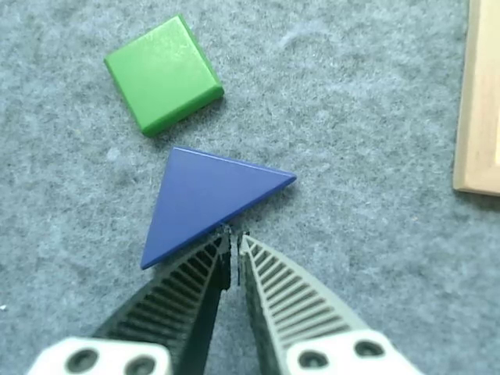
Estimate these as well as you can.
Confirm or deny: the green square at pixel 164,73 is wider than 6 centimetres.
no

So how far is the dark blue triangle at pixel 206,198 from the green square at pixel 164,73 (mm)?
approx. 51 millimetres

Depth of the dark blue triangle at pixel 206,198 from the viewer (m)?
approx. 0.127 metres

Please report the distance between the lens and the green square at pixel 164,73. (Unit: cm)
approx. 13.4 centimetres

